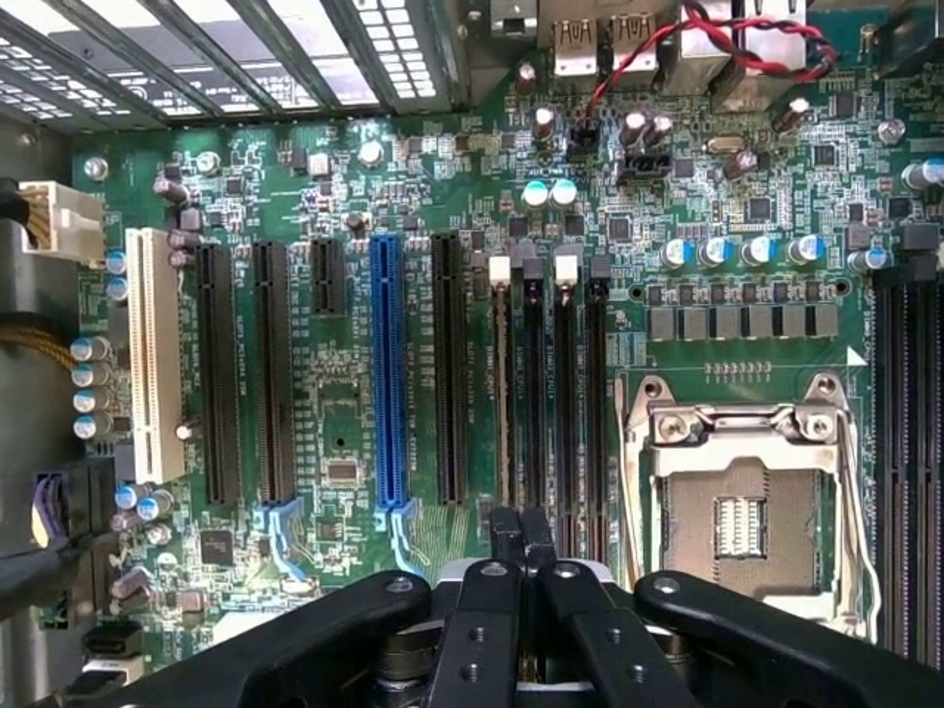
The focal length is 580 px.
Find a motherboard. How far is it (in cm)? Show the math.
Location: (369, 332)
Opposite edges: (74, 355), (919, 328)
Span in pixels = √((919 - 74)² + (355 - 328)²) = 845 px
Actual span ≈ 28.3 cm
Depth = focal length × actual span / span in pixels = 580 × 28.3 / 845 = 19.4 cm
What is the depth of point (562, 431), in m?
0.193
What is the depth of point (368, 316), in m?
0.202
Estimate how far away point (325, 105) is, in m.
0.192
